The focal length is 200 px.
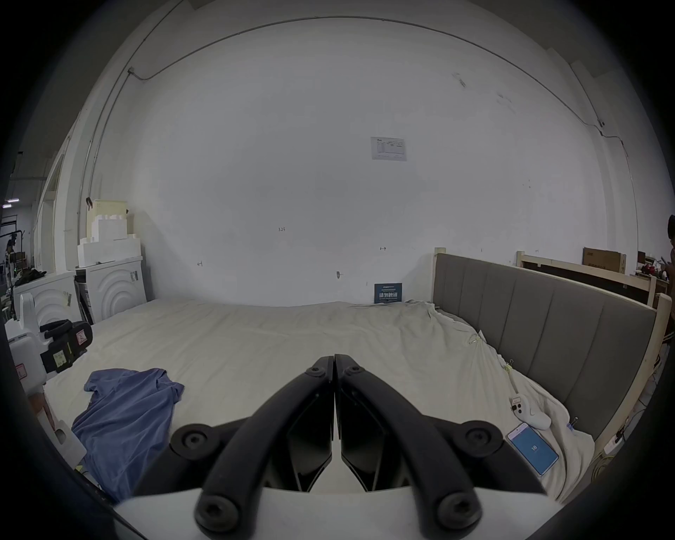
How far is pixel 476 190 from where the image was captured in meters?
1.100

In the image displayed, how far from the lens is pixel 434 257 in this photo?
3.721 ft

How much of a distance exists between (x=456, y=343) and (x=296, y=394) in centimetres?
73.0

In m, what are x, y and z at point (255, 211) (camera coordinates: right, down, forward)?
(-0.516, -0.370, 1.148)

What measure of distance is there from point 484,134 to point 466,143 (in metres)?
0.245

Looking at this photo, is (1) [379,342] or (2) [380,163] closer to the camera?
(1) [379,342]

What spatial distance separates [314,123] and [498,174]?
4.513 feet

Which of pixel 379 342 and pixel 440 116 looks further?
pixel 440 116

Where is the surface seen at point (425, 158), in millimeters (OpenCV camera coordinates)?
(564, -727, 1080)

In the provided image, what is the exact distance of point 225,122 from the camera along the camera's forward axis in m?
1.036

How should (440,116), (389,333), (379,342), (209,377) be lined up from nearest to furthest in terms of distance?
(209,377) < (379,342) < (389,333) < (440,116)

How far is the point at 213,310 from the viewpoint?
1.020m

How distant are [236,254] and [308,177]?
0.669m

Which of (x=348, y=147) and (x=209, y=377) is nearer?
(x=209, y=377)

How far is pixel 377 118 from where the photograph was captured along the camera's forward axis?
1042 millimetres

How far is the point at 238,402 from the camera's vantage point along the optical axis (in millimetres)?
394

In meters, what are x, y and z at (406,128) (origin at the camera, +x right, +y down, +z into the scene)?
(0.452, -0.937, 1.047)

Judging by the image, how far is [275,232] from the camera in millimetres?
1169

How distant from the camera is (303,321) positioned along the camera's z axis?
91.6cm

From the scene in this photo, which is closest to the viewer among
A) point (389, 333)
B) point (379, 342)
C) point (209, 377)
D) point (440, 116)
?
point (209, 377)

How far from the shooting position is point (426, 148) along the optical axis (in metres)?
1.067

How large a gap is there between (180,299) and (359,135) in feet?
5.533

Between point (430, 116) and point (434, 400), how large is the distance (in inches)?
62.33
